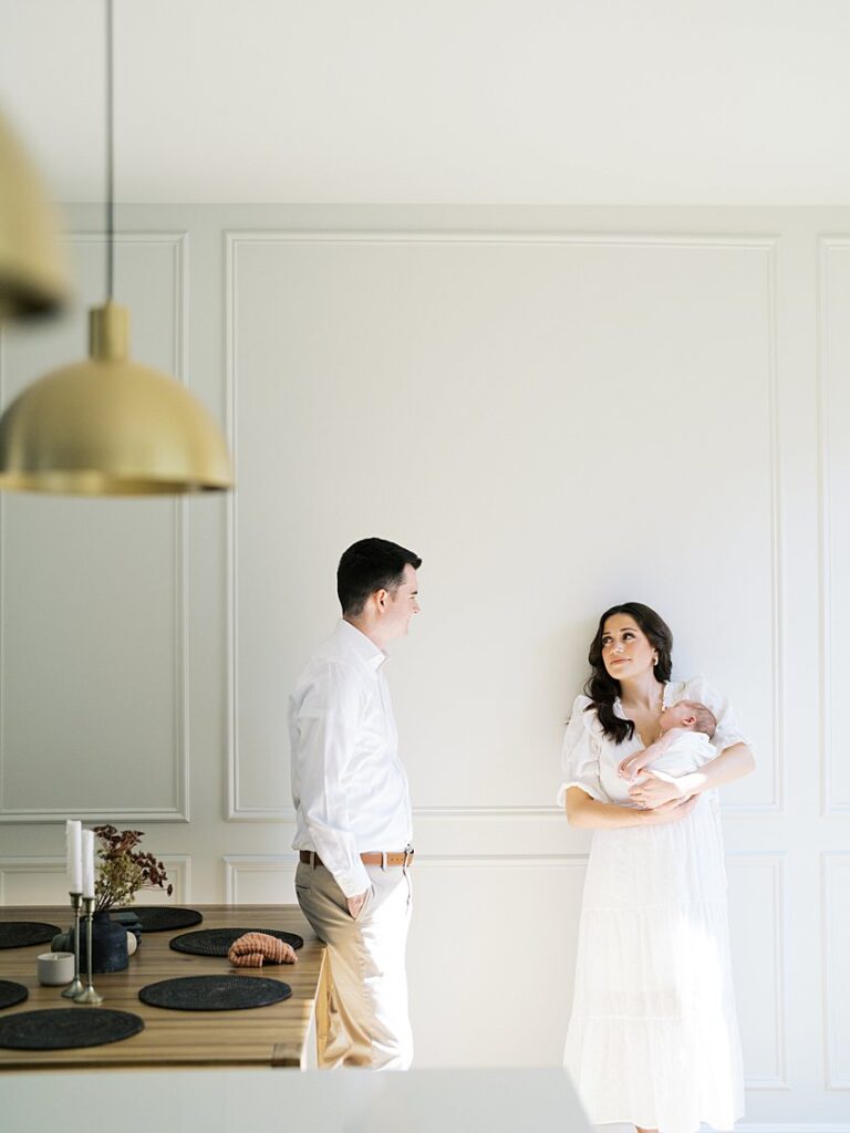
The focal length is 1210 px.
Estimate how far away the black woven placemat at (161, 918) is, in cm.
315.8
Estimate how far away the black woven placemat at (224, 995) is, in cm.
243.4
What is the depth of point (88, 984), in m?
2.393
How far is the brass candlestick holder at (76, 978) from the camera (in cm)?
242.2
